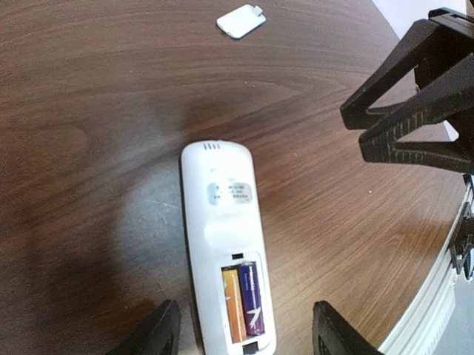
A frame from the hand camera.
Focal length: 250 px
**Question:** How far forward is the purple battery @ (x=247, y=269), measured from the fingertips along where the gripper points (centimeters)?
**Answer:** About 3.8 cm.

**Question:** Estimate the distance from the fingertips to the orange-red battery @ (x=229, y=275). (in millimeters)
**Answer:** About 36 mm.

